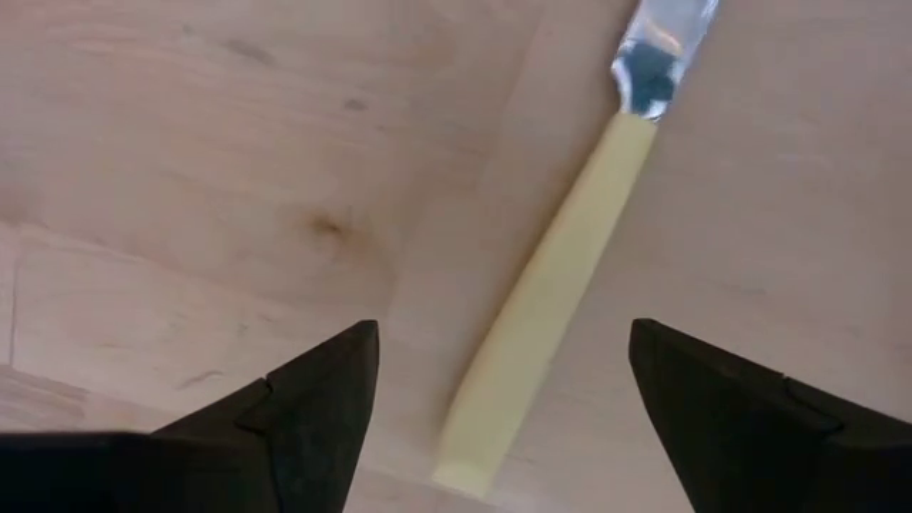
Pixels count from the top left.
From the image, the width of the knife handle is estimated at 1.9 cm.
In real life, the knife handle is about 12.6 cm long.
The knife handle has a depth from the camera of 14.1 cm.
